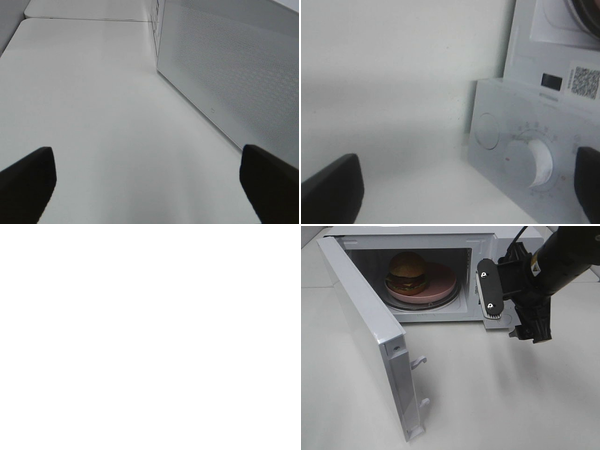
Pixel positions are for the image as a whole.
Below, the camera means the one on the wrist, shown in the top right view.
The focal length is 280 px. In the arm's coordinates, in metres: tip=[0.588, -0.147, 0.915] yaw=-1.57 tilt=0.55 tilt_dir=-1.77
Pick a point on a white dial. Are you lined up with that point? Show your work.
White dial: pixel (536, 163)
Spot straight below the gripper: (368, 61)
Offset right in the image ≈ 0.083 m
Offset up in the image ≈ -0.055 m
Image right, in the arm's axes = (cos(yaw), sin(yaw)) = (cos(-1.57), sin(-1.57)) = (0.001, -1.000)
Image up, in the arm's axes = (-sin(yaw), cos(yaw)) = (1.000, 0.001)
Move = offset right × image right + offset up × image up = 0.083 × (0.001, -1.000) + (-0.055) × (1.000, 0.001) = (-0.055, -0.083) m
Target = tip + move = (0.588, -0.147) + (-0.055, -0.083) = (0.533, -0.230) m
Distance to move = √((-0.055)² + (-0.083)²) = 0.100 m
Lined up (within 0.02 m)? 0.100 ≥ 0.02, so no
